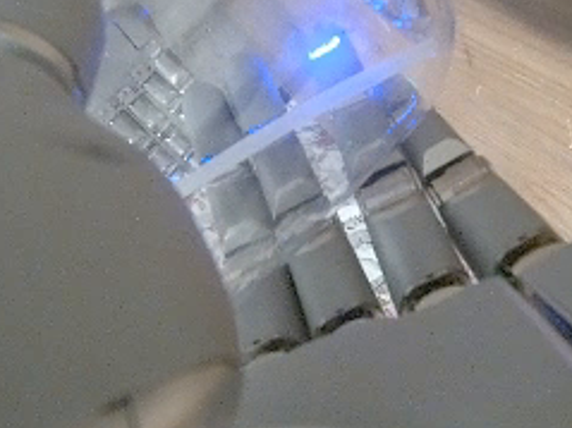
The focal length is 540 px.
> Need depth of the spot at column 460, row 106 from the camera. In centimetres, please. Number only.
29.6
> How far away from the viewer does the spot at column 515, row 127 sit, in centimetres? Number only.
25.2
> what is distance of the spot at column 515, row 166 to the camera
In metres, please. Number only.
0.286
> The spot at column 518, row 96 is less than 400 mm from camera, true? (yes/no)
yes
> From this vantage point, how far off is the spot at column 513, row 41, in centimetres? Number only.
19.9
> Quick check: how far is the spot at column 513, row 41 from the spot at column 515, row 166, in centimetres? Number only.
10.2
